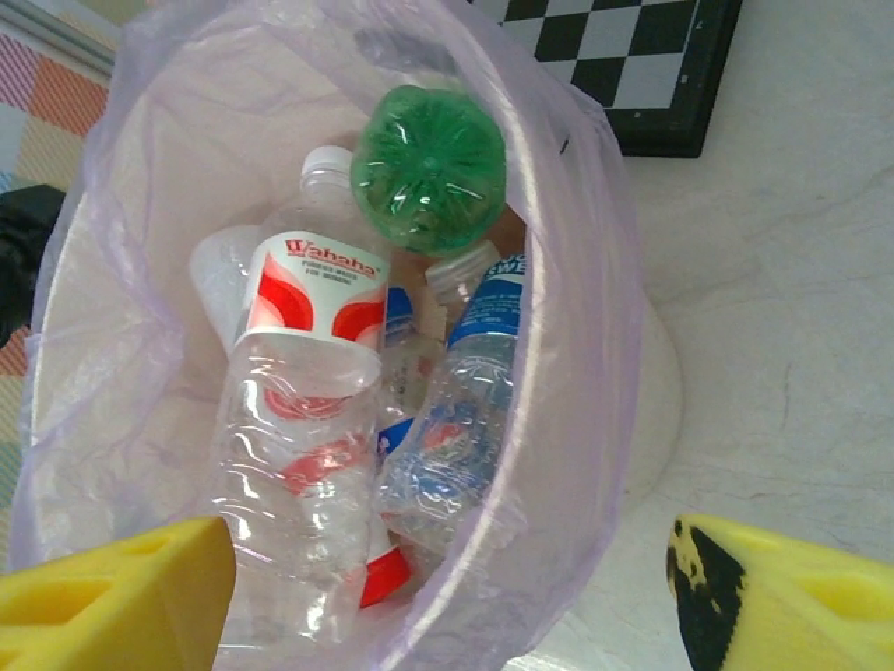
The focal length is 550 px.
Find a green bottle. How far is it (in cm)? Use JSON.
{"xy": [429, 157], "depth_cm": 19.9}
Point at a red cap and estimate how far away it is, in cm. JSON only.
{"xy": [389, 572], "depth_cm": 26.6}
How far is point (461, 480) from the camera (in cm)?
18.6
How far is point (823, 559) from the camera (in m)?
0.072
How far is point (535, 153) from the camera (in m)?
0.132
